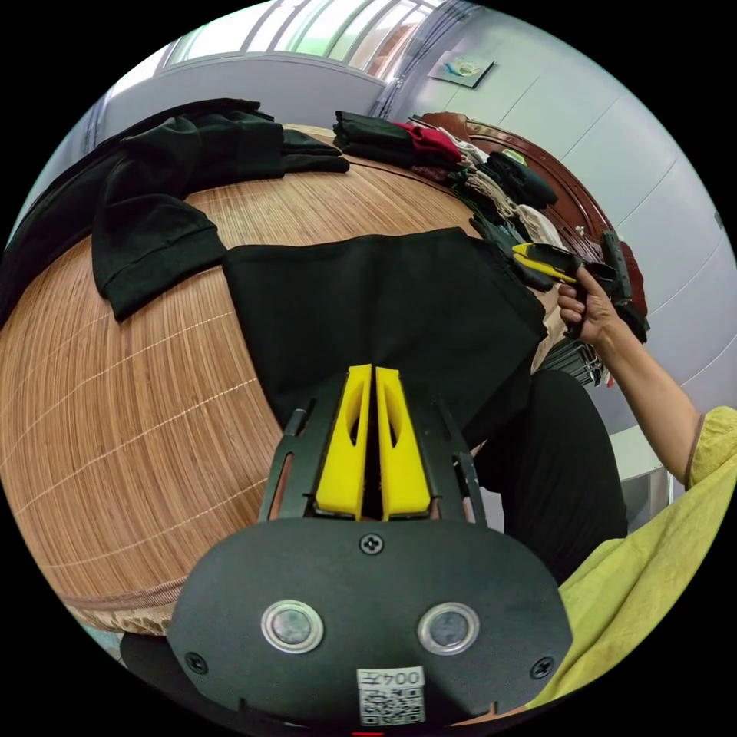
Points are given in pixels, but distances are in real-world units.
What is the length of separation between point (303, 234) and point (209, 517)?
0.316 m

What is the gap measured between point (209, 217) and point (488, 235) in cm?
73.6

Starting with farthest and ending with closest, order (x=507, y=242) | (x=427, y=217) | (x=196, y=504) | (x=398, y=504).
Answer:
1. (x=507, y=242)
2. (x=427, y=217)
3. (x=196, y=504)
4. (x=398, y=504)

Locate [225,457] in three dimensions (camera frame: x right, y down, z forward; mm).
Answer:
(-99, 56, 122)

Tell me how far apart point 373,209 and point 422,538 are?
1.597 feet

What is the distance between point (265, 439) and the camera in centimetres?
13.8

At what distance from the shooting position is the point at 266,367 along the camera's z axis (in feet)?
0.506

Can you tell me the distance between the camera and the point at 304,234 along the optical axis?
246 mm

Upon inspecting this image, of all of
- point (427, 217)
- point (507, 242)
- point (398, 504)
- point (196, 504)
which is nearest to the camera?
point (398, 504)

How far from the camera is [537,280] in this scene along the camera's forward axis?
550mm

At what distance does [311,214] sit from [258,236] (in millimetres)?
106

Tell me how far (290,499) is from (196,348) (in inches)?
6.11

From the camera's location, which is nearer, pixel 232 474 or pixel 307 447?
pixel 307 447

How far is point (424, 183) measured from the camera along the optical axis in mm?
690

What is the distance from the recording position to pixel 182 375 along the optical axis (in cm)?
13.0

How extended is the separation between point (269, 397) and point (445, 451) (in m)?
0.126

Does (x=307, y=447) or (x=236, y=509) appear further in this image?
(x=236, y=509)

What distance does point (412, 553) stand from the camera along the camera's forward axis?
0.043m

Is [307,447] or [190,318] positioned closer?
[307,447]

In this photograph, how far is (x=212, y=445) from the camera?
0.121 metres

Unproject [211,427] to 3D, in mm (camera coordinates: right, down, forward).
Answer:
(-112, 37, 126)

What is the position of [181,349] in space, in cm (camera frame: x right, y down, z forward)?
(-15.5, -2.1, 13.7)

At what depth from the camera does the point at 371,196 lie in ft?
1.287
